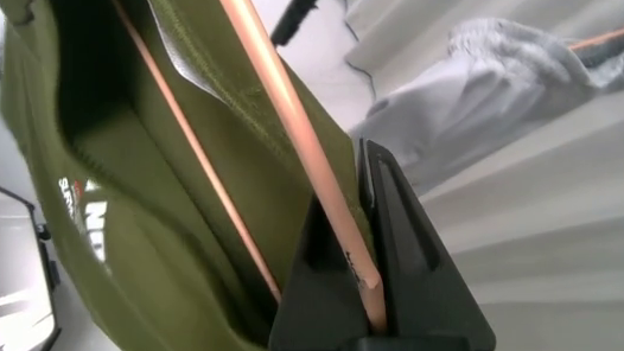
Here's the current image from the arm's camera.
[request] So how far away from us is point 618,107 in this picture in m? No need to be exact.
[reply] 0.84
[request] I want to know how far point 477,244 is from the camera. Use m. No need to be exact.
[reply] 1.21
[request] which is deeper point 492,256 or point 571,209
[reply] point 492,256
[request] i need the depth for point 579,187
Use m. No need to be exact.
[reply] 0.93
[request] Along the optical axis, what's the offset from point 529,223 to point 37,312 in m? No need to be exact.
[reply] -0.36
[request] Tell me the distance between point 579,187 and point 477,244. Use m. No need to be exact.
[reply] 0.37
